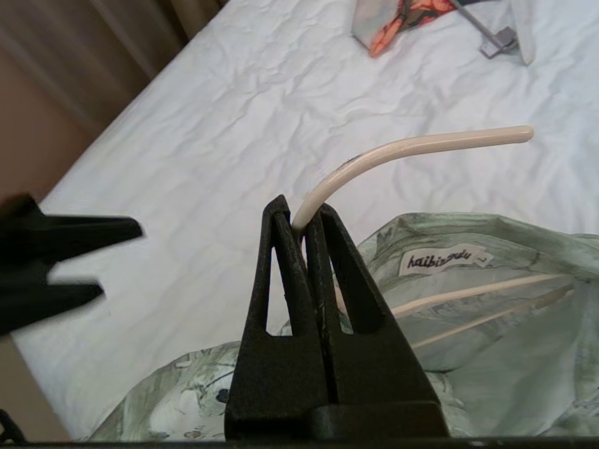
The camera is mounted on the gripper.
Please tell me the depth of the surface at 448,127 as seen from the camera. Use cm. 61.5 cm.
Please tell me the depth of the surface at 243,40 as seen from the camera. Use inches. 33.0 in from the camera.
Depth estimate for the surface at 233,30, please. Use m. 0.863 m or so.
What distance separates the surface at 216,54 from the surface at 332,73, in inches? Around 10.9 in, point to point.
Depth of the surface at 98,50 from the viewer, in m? It's roughly 1.490 m from the lens.
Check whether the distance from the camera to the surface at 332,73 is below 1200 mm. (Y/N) Y
